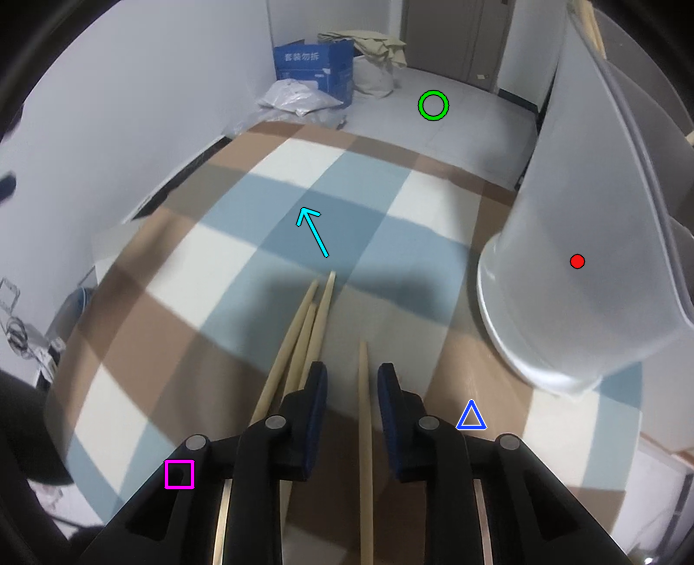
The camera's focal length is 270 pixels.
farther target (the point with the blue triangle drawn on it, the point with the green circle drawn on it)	the point with the green circle drawn on it
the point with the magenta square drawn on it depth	2.0 inches
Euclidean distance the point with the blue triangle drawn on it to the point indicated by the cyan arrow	6.3 inches
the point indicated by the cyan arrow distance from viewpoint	6.8 inches
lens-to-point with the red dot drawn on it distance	2.5 inches
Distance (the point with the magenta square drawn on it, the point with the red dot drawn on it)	5.4 inches
